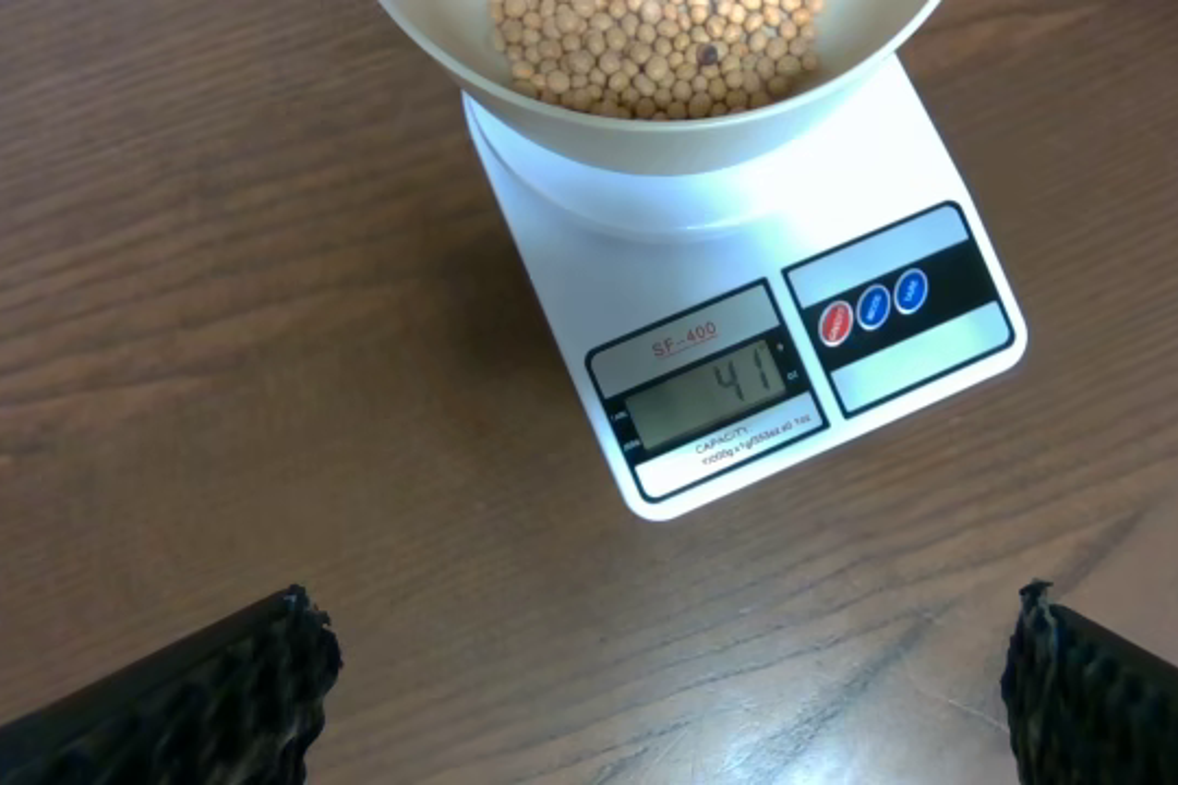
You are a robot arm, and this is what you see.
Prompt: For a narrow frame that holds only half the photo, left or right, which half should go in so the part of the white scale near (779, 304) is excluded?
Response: left

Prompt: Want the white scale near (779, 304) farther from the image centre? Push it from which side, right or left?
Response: left

